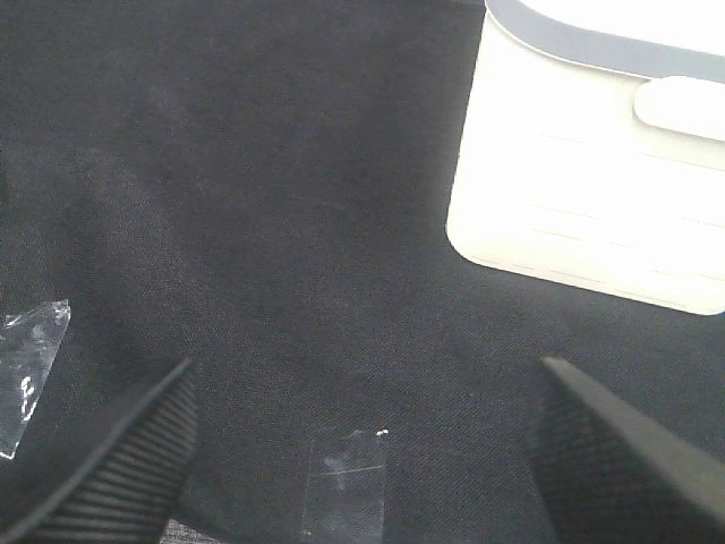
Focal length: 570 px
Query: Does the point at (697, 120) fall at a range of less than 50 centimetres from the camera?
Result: Yes.
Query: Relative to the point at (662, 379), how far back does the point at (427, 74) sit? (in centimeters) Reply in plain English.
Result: It's 15.5 centimetres deeper.
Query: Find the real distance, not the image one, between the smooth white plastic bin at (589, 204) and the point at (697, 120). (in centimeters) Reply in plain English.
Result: 7.8 centimetres
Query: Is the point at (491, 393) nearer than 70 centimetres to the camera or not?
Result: Yes.
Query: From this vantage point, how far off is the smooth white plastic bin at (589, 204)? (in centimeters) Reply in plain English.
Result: Roughly 32.4 centimetres from the viewpoint.
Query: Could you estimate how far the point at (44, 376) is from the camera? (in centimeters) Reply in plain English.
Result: I'd estimate 33.8 centimetres.
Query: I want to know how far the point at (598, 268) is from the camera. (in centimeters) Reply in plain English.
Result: About 37.3 centimetres.
